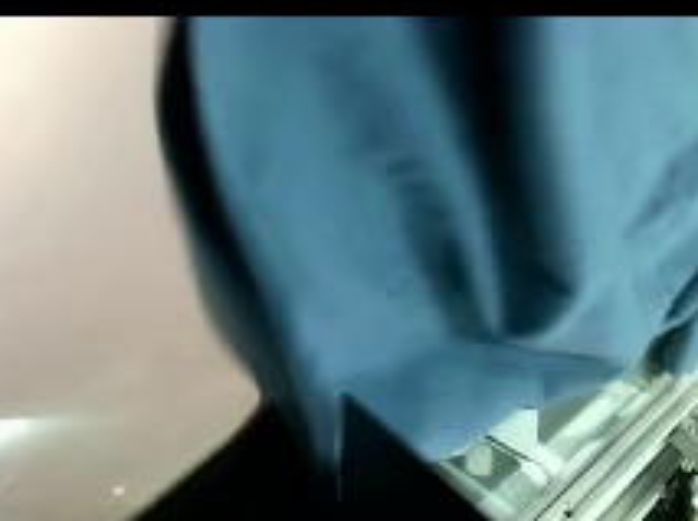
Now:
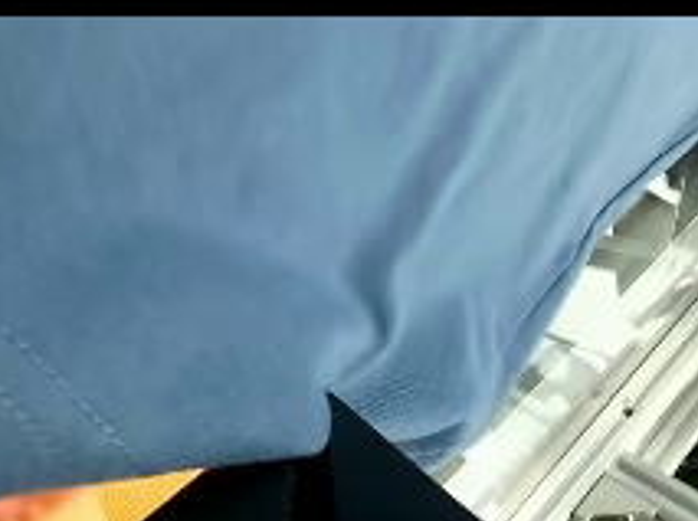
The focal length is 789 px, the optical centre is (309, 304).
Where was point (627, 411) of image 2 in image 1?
[567, 513]
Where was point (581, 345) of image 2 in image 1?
[548, 450]
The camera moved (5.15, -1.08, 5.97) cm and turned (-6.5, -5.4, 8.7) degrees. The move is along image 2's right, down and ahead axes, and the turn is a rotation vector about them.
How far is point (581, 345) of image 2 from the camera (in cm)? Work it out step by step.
In image 1: (548, 450)
Lens distortion: small
Corrected for the turn = (548, 450) rotated by (6.5, 5.4, -8.7) degrees = (641, 318)
Parallax in x = 641 − 581 = 60 px
Pixels from centre = 641 − 309 = 332 px
Depth = (focal length × move right − pixels from centre × move ahead) / parallax = (789 × 5.15 − 332 × 5.97) / 60 = (4063.35 − 1982.04) / 60 = 2081.31 / 60 = 34.7 cm
